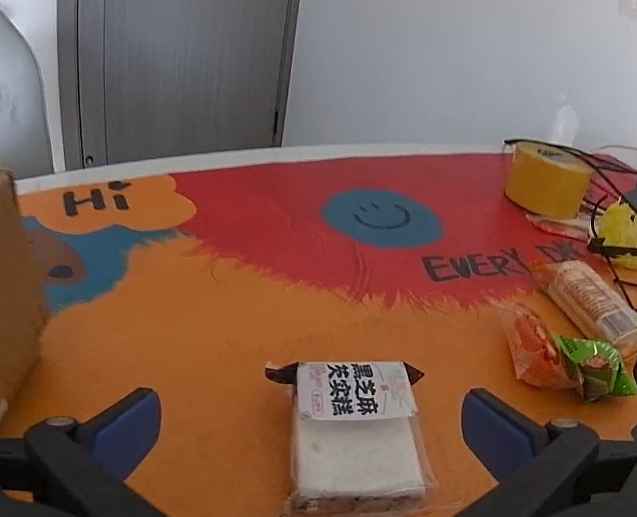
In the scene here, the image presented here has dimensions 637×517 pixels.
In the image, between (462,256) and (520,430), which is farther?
(462,256)

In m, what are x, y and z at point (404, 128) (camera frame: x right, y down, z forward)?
(0.230, -0.349, 1.302)

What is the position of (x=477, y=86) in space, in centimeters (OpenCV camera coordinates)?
(35.0, -38.1, 102.7)

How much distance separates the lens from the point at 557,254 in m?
0.383

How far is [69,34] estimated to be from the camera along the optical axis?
4.745 feet

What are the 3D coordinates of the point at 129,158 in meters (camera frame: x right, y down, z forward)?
(-0.731, -0.391, 1.827)

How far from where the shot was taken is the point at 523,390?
0.830ft

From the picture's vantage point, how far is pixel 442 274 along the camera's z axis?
1.100 feet

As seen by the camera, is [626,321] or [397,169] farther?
[397,169]

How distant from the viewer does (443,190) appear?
453 millimetres

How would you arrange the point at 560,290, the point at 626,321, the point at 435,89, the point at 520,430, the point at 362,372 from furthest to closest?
the point at 435,89, the point at 560,290, the point at 626,321, the point at 362,372, the point at 520,430

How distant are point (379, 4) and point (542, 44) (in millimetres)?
605

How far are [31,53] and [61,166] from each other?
1155 mm

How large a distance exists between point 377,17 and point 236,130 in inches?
32.87

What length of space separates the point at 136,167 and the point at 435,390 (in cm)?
31.0

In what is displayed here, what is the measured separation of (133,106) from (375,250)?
64.69 inches

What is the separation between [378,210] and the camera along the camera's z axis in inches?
15.69

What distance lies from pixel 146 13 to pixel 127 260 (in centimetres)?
158.1

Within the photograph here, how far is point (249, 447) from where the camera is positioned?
0.672 ft

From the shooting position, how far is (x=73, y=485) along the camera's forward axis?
2.70 inches

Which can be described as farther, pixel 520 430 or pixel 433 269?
pixel 433 269

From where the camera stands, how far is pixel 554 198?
42.9 centimetres

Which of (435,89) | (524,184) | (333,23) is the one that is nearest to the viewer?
(524,184)
